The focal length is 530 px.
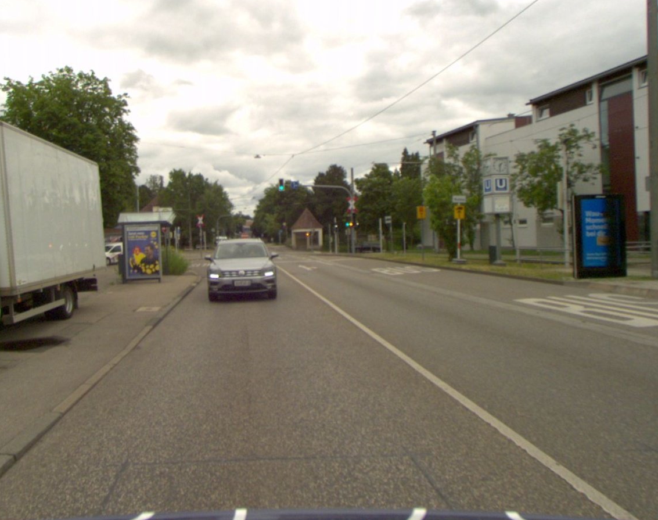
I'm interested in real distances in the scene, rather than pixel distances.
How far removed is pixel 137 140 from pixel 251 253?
35.7 m

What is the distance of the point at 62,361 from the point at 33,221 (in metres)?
2.57

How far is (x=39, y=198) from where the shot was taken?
8.35 meters

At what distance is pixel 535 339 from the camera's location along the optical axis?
908cm

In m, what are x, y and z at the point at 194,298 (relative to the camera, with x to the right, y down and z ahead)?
(-4.21, 1.17, 15.56)

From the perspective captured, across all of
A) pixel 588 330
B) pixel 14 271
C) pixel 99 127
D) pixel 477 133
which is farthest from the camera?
pixel 477 133

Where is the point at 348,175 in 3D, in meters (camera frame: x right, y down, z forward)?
(1.98, -12.26, 77.66)

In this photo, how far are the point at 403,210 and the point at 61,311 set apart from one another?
52.4m

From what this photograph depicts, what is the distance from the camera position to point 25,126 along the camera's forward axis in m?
40.7

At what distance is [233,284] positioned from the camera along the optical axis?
1311 centimetres

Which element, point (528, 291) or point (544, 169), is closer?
point (528, 291)

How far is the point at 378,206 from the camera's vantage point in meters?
60.8

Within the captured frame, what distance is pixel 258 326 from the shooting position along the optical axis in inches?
402

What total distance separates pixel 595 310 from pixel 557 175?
2561 centimetres

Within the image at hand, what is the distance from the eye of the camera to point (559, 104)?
38.9m

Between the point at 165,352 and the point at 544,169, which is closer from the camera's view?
the point at 165,352

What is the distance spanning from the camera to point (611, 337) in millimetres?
9475

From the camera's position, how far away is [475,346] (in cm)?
850

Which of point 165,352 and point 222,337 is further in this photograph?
point 222,337

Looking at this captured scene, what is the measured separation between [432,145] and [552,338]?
4774 centimetres

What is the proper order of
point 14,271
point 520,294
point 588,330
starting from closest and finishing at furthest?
point 14,271 → point 588,330 → point 520,294

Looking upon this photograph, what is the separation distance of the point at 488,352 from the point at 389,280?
13.8m

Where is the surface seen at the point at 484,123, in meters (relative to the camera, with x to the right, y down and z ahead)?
(12.42, -11.52, 47.12)
